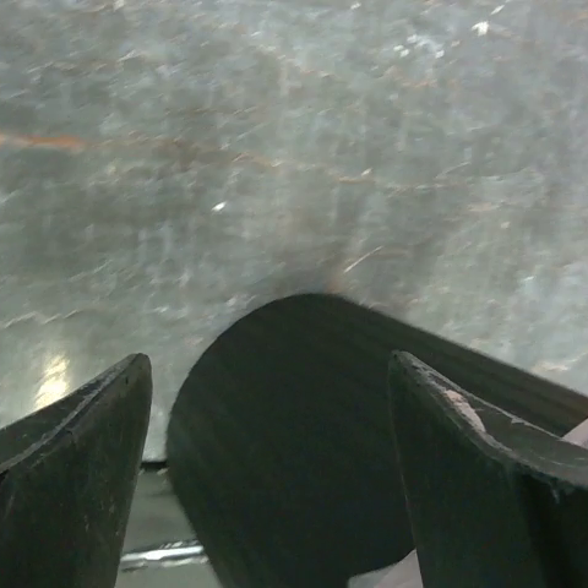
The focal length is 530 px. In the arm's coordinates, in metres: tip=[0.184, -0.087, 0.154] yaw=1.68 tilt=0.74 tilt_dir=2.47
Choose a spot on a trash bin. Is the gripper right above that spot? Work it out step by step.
Trash bin: pixel (286, 429)
Going straight down, the gripper lands at: (111, 241)
Offset right in the picture ≈ 0.049 m
Offset up in the picture ≈ -0.080 m
Picture right, in the arm's axes = (cos(yaw), sin(yaw)) = (cos(1.68), sin(1.68)) = (-0.109, 0.994)
Picture up, in the arm's axes = (-sin(yaw), cos(yaw)) = (-0.994, -0.109)
Move = offset right × picture right + offset up × picture up = 0.049 × (-0.109, 0.994) + (-0.080) × (-0.994, -0.109) = (0.074, 0.057) m
Goal = tip + move = (0.184, -0.087) + (0.074, 0.057) = (0.258, -0.030) m
Distance to move = √(0.074² + 0.057²) = 0.093 m
Lined up (within 0.02 m)? 0.093 ≥ 0.02, so no
